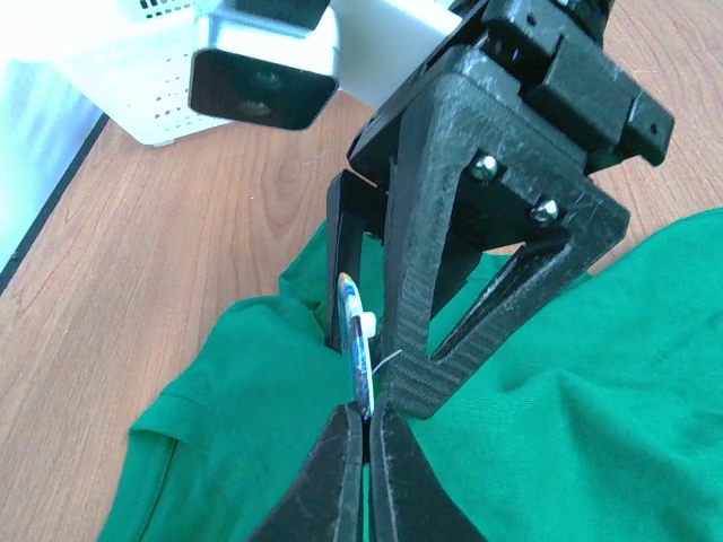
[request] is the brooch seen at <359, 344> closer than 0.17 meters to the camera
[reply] yes
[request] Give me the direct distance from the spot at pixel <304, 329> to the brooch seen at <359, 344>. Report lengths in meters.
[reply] 0.148 meters
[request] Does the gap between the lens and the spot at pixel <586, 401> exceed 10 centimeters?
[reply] yes
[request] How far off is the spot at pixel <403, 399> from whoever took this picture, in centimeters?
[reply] 10.9 centimeters
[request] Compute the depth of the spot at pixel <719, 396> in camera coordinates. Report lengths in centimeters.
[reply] 18.8 centimeters
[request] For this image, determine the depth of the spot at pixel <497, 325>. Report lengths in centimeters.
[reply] 11.5 centimeters
